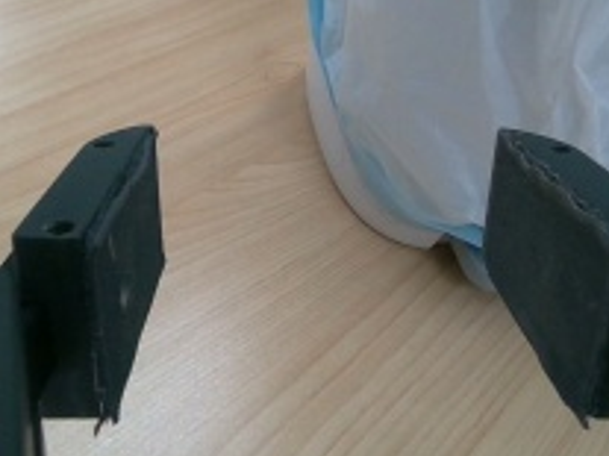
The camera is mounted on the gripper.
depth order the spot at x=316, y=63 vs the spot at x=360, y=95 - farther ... The spot at x=316, y=63
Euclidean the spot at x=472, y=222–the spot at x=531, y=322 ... 7.0 in
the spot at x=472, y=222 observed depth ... 10.8 in
